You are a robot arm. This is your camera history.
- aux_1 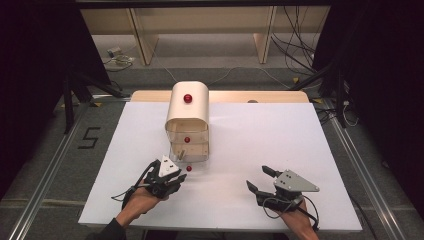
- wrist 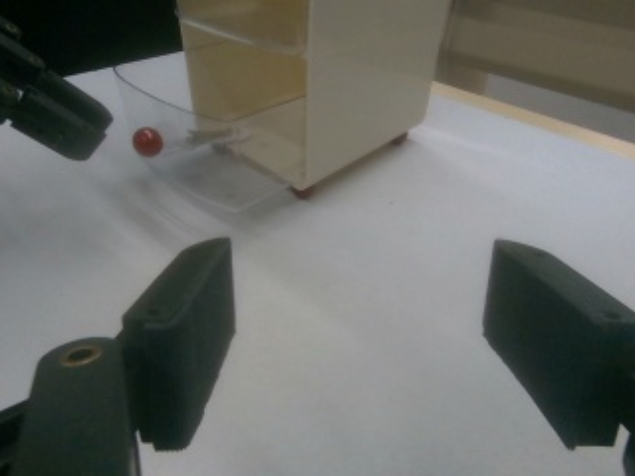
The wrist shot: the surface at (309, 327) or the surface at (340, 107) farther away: the surface at (340, 107)
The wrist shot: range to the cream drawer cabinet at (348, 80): 27.3 cm
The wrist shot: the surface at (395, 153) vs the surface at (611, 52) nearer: the surface at (395, 153)
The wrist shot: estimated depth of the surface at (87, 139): 23.7 cm
